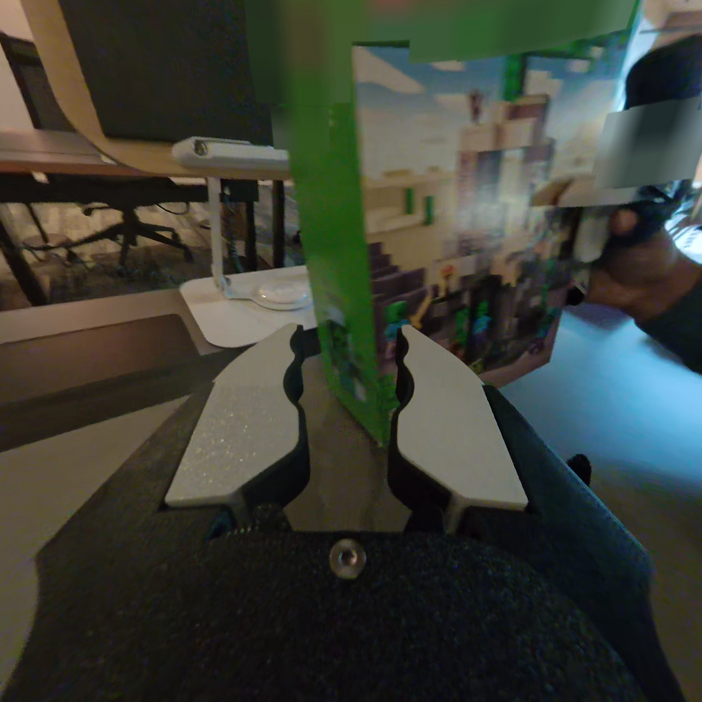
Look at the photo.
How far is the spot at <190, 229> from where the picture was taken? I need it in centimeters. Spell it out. Two hundred fifty-two centimetres
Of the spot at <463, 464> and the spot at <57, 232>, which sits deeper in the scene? The spot at <57, 232>
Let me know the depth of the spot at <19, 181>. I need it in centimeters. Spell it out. One hundred seven centimetres
